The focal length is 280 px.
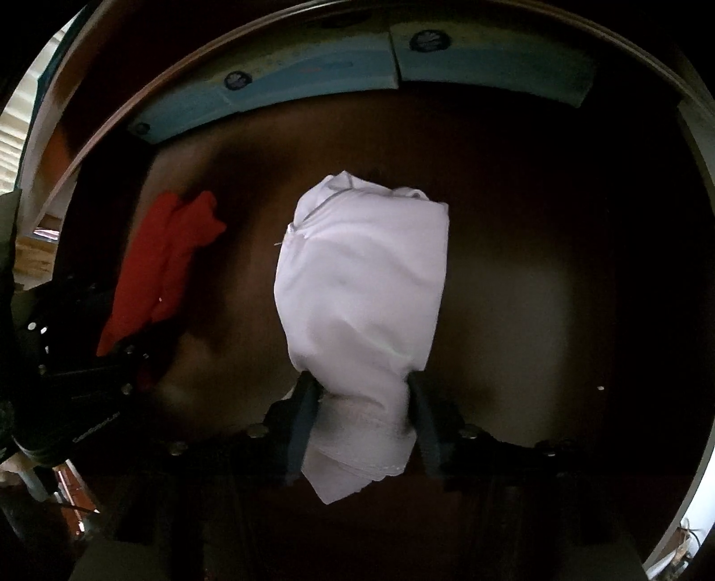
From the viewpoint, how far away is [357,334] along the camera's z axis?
0.101 metres

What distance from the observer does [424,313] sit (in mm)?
102

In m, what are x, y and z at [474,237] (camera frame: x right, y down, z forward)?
(0.051, -0.032, 0.112)

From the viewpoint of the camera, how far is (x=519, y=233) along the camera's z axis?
107 millimetres

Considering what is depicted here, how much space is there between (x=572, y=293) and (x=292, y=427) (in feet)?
0.426

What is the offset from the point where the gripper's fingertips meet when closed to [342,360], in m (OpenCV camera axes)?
(-0.008, -0.017, -0.027)

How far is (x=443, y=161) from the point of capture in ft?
0.387

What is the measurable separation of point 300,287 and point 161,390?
0.444ft

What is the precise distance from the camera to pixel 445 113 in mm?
120

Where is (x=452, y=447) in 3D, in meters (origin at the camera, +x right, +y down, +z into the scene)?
(0.026, 0.040, 0.068)

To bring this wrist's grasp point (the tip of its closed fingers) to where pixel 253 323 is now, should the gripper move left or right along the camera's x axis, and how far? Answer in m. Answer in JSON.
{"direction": "left", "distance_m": 0.056}

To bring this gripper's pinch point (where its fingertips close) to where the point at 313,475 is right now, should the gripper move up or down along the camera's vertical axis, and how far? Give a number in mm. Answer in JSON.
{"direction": "down", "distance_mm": 38}

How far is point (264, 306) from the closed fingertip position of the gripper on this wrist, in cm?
6.2

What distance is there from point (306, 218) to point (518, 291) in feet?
0.319

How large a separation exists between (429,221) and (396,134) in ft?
0.207

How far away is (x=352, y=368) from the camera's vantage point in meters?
0.102

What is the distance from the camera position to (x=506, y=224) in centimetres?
10.9

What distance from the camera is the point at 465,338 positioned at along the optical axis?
10.9cm

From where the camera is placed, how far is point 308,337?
0.105 meters

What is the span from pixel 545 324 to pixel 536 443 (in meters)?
0.056

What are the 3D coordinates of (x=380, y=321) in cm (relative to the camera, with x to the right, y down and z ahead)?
(0.7, 0.5, 10.0)

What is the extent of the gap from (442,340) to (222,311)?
114 mm
